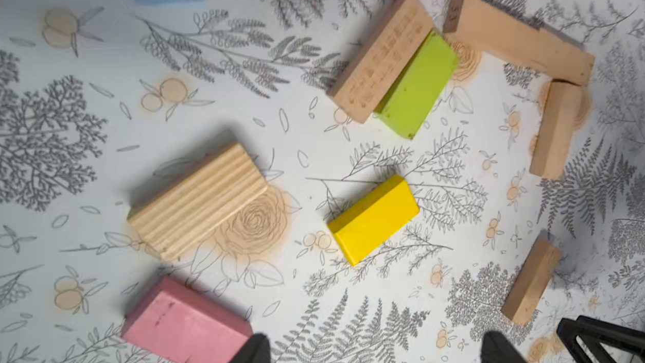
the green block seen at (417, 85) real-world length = 6.3 centimetres.
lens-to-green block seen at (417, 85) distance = 21.6 centimetres.
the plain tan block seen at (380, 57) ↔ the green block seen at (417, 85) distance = 3.0 centimetres.
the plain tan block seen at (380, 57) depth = 20.2 centimetres.
